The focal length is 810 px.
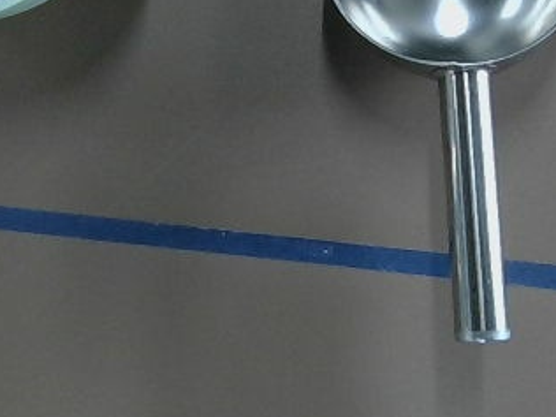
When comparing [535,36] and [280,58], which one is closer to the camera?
[535,36]

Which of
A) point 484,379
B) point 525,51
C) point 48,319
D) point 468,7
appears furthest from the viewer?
point 48,319

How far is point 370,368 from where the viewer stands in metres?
0.333

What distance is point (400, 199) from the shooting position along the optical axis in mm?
329

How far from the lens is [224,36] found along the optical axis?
33.7 centimetres

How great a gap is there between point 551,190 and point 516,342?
6.2 cm

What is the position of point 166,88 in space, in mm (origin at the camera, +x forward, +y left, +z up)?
(341, 46, 50)

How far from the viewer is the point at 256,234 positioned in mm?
338

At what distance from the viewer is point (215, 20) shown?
33.7 cm

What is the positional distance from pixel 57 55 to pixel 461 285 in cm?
19.3

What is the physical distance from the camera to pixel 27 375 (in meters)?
0.354

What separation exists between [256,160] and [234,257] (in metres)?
0.041

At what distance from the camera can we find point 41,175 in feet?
1.150

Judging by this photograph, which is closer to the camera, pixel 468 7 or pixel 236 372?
pixel 468 7

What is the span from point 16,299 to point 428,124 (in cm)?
18.5

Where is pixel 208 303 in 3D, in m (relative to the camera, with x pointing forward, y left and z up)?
(0.342, 0.028, -0.039)

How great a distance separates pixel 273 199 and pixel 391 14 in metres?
0.090

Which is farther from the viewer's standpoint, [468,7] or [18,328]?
[18,328]

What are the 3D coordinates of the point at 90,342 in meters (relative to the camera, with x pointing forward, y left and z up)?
(0.350, 0.076, -0.055)

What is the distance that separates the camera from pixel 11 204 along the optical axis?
0.353 metres

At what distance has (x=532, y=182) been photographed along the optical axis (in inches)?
12.61

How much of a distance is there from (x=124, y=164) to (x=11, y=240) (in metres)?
0.057

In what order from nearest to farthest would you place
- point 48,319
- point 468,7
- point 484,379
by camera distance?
point 468,7
point 484,379
point 48,319
